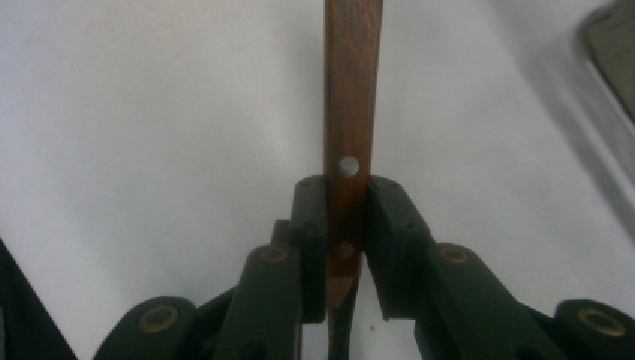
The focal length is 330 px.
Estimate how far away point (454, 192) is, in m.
0.130
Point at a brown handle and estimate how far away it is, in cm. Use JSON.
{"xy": [354, 15], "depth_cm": 7.2}
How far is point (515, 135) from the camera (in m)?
0.129
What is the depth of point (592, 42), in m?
0.121
